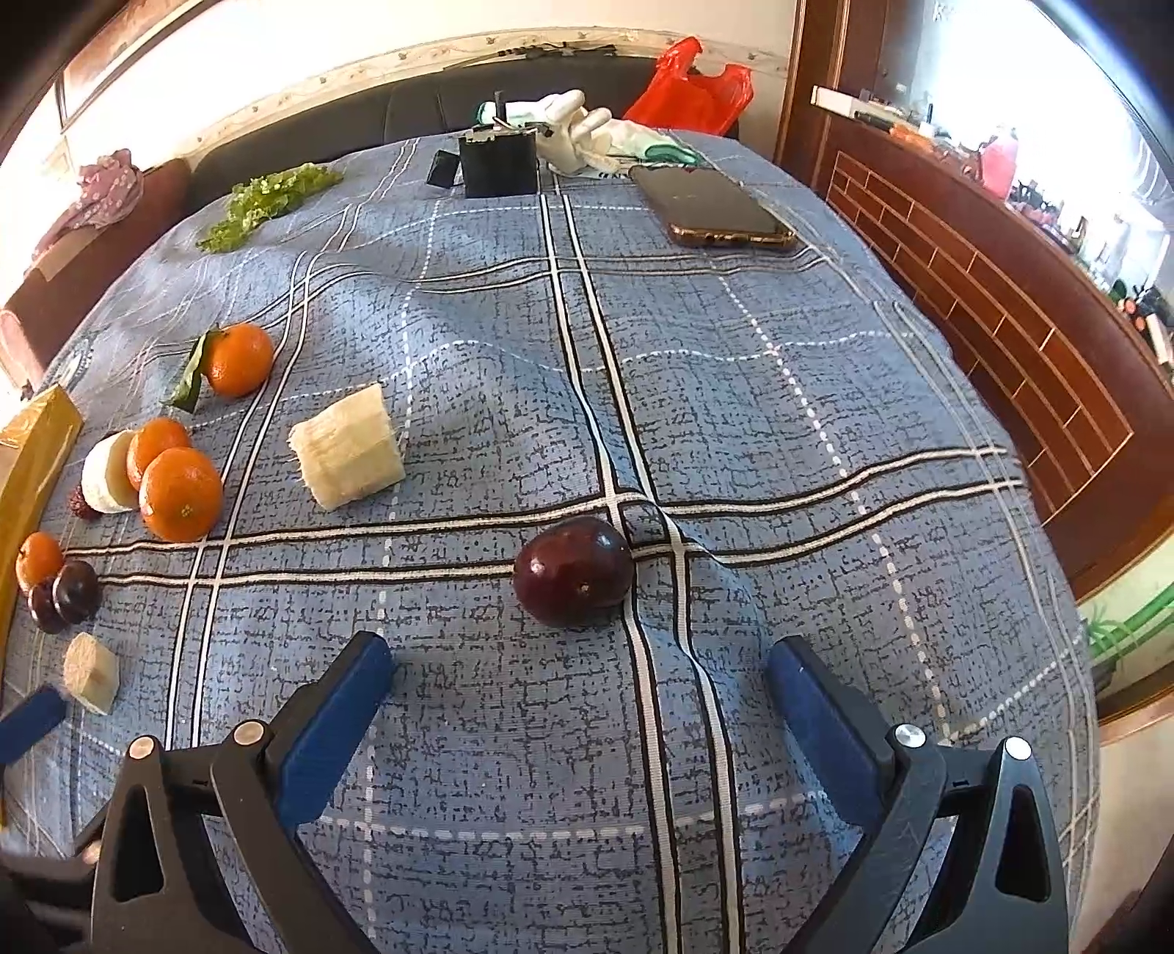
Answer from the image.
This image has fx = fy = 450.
Question: For a 1 centimeter opening, is the small dark fruit at 577,571 narrow enough?
Answer: No.

Question: The small dark fruit at 577,571 vs the phone, which is nearer the lens?
Answer: small dark fruit

